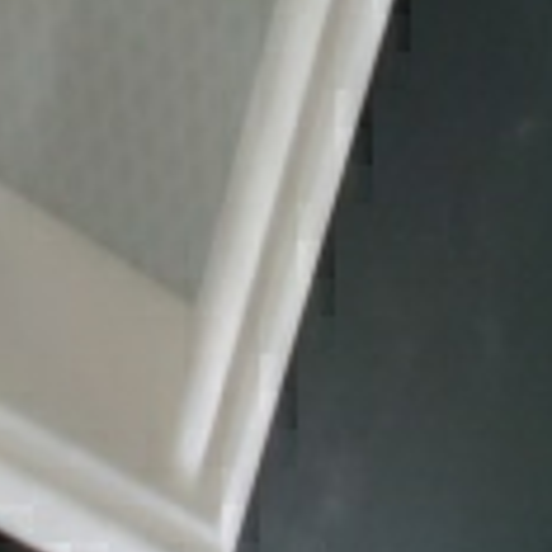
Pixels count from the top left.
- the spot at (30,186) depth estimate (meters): 0.17
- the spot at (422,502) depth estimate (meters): 0.21
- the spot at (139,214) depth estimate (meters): 0.18
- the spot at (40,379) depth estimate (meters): 0.13
